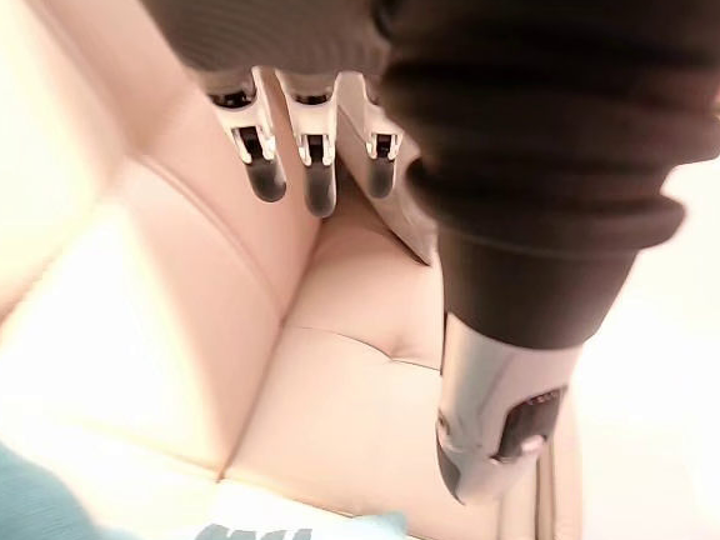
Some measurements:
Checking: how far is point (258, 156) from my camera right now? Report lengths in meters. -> 0.152m, roughly.
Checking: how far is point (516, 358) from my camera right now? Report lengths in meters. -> 0.070m, roughly.
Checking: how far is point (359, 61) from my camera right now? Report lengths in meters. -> 0.066m, roughly.
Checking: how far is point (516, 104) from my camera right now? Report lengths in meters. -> 0.052m, roughly.
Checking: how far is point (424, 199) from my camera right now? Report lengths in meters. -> 0.069m, roughly.
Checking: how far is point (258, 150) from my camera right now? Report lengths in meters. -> 0.149m, roughly.
